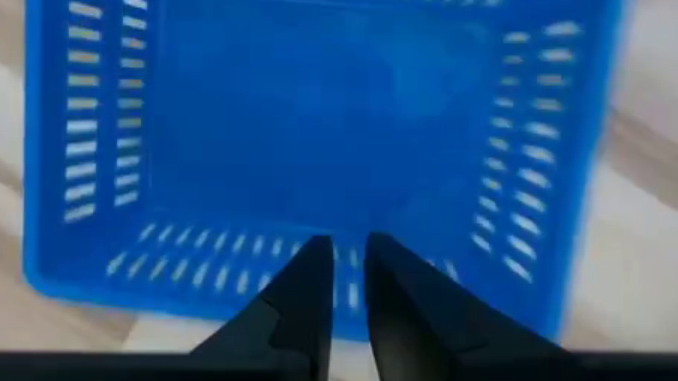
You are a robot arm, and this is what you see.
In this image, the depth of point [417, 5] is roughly 0.168 metres.
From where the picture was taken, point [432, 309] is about 0.072 metres away.
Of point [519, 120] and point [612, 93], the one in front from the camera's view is point [519, 120].
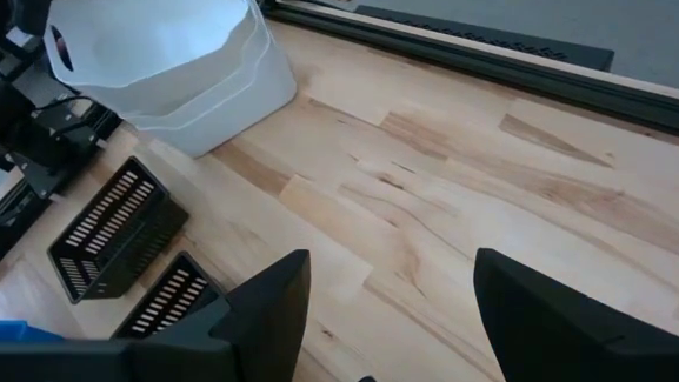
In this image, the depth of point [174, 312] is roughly 0.403 metres.
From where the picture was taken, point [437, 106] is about 0.408 metres away.
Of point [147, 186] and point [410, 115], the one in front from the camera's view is point [410, 115].
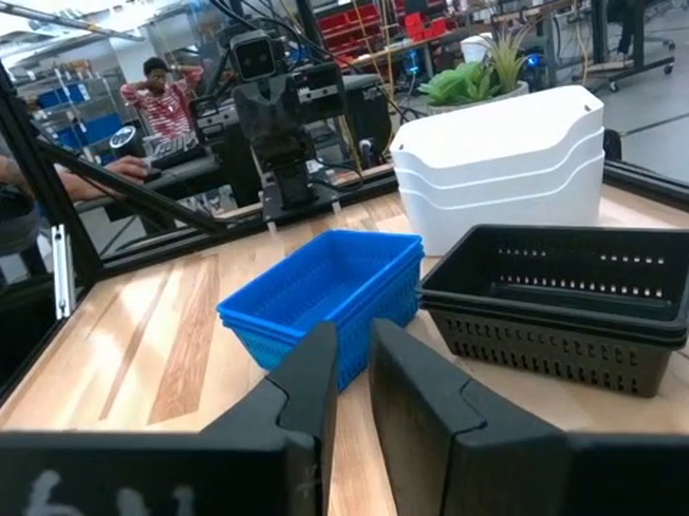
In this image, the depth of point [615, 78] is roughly 3.485 metres.
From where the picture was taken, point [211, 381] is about 0.408 metres away.
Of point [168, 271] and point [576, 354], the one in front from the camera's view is point [576, 354].
